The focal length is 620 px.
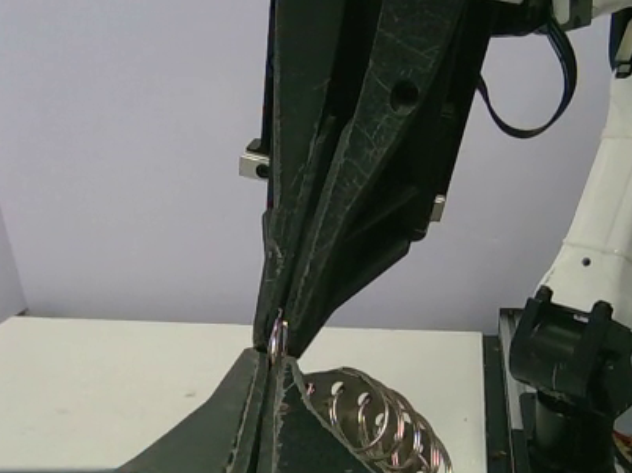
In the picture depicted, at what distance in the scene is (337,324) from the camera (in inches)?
34.40

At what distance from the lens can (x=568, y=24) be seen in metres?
0.312

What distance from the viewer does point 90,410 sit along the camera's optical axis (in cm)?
66.0

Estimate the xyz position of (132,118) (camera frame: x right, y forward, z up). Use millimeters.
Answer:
(-250, 851, 160)

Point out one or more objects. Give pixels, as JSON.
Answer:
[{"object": "keyring", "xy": [385, 423]}]

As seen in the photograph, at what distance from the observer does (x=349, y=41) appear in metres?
0.189

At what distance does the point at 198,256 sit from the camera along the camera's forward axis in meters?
0.893

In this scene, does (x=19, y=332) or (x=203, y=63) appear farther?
(x=19, y=332)

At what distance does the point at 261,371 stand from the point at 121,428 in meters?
0.561

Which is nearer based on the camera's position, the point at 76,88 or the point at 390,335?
the point at 390,335

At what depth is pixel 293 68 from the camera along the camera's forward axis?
7.31 inches

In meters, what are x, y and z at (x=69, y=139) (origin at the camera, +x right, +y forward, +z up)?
(-0.351, 0.882, 0.138)

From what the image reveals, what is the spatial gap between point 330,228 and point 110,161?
767 mm

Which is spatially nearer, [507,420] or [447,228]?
[507,420]

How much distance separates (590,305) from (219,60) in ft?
1.788

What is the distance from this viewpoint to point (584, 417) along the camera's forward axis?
48.8 cm

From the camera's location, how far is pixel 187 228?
2.899 feet

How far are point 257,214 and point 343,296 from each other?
66.1 centimetres
